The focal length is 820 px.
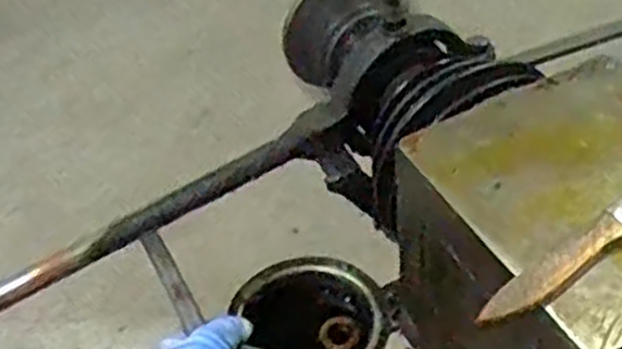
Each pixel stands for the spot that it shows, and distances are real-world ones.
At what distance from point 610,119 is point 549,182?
0.202 feet

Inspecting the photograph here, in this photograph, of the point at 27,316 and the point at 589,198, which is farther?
the point at 27,316

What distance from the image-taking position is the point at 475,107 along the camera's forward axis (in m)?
0.488

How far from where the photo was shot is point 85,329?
64.18 inches

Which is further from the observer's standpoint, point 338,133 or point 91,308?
point 91,308

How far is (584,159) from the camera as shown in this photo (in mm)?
440

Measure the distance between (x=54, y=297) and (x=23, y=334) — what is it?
89 mm

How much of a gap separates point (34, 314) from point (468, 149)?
1277 mm

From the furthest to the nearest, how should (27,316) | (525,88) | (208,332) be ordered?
(27,316) > (208,332) > (525,88)

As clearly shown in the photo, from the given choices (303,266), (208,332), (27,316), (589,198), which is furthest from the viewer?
(27,316)

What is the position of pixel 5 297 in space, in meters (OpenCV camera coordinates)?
(-0.201, 0.081, 0.547)

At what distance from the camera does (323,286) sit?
2.331 ft

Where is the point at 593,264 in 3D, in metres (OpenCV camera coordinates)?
(0.135, 0.043, 0.384)

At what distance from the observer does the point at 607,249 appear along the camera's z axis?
1.269ft

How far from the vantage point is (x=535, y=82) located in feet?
1.633

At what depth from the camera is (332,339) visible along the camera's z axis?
70.3cm

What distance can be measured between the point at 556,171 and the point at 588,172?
0.017m

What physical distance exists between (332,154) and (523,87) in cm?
15.5

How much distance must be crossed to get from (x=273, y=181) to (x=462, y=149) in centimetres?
133.4

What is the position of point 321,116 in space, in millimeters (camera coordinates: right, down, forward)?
(7, -41, 580)

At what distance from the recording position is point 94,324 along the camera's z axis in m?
1.638

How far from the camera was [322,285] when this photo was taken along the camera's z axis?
0.712 m

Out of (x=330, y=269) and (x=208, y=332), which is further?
(x=330, y=269)
